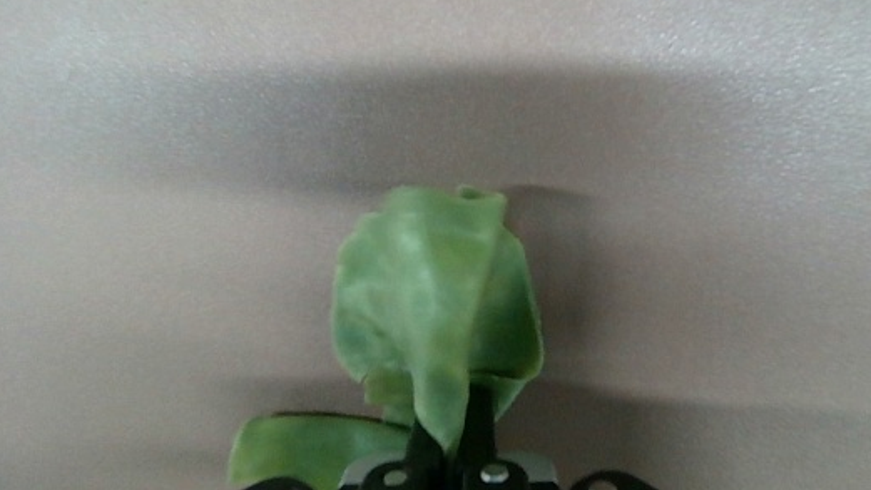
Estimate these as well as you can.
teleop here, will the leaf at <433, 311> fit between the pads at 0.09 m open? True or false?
true
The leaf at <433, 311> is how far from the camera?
13.8 cm
